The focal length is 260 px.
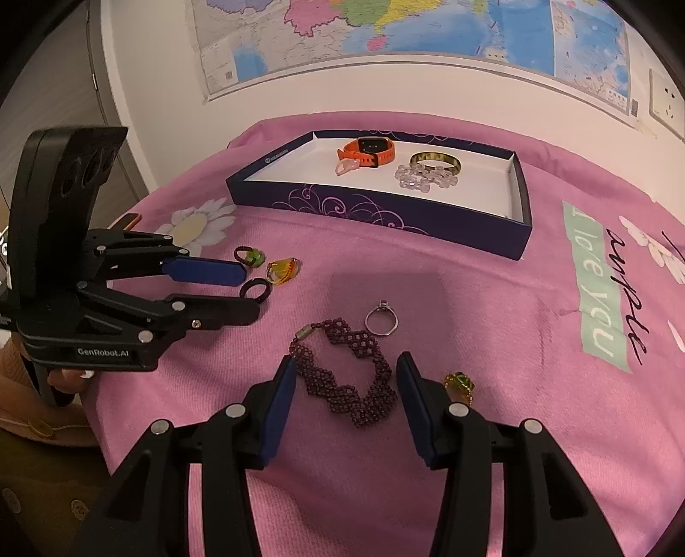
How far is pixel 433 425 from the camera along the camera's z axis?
0.234ft

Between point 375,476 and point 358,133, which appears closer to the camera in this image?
point 375,476

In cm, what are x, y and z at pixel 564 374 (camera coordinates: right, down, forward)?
(12.2, 4.3, 10.3)

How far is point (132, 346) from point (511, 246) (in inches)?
8.88

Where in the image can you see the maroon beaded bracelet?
(348, 376)

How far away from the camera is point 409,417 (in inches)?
3.63

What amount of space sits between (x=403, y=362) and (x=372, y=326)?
0.133 feet

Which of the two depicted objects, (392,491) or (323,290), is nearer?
(392,491)

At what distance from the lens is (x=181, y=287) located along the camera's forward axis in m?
0.190

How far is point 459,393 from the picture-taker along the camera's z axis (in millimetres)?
109

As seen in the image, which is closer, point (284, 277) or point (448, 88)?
point (284, 277)

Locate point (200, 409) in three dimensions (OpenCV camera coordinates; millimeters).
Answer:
(-79, 62, 119)

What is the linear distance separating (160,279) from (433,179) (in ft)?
0.952

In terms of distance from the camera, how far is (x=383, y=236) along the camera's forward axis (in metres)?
0.198

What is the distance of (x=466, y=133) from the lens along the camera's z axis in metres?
0.310

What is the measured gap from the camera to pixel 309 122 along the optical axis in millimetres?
431

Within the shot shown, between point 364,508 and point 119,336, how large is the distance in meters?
0.122

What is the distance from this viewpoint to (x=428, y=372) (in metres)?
0.122
